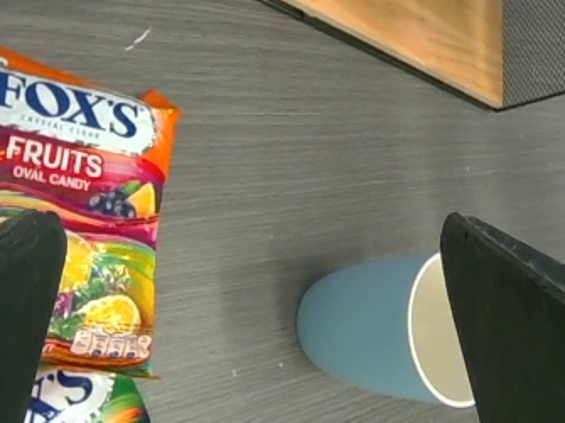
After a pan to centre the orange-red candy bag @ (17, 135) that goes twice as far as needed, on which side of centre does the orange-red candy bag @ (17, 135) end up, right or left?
right

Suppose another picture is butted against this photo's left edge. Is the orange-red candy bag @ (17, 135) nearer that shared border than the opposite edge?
yes

